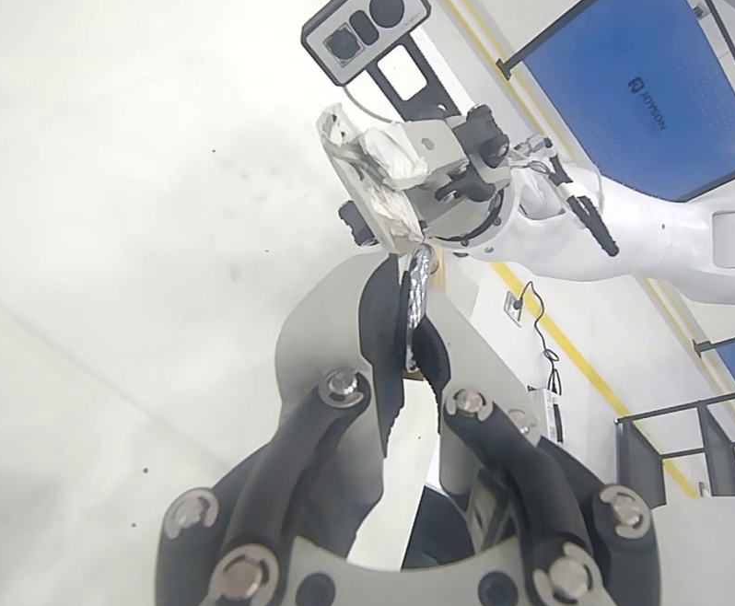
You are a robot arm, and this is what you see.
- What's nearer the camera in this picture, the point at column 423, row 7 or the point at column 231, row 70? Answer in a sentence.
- The point at column 423, row 7 sits closer.
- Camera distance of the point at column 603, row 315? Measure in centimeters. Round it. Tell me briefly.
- 245 centimeters.
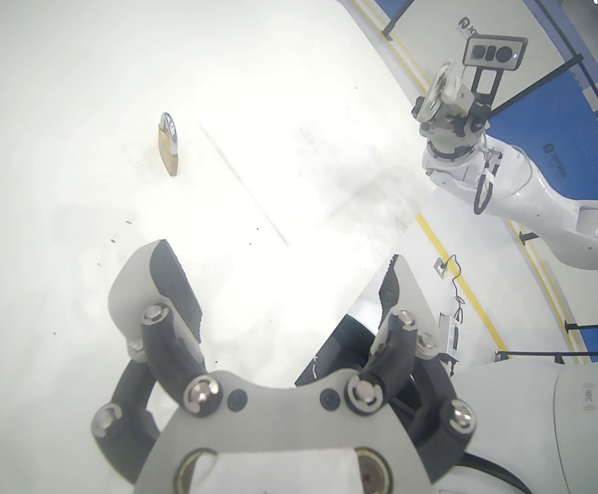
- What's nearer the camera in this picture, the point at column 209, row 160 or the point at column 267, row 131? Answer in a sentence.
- The point at column 209, row 160 sits closer.
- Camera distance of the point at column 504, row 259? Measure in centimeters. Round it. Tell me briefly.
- 218 centimeters.
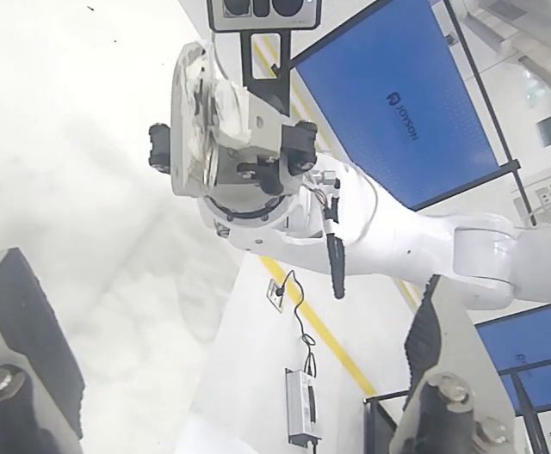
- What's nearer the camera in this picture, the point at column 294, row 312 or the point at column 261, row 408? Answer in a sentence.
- The point at column 261, row 408 sits closer.
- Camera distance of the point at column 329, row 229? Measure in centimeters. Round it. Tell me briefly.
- 32 centimeters.
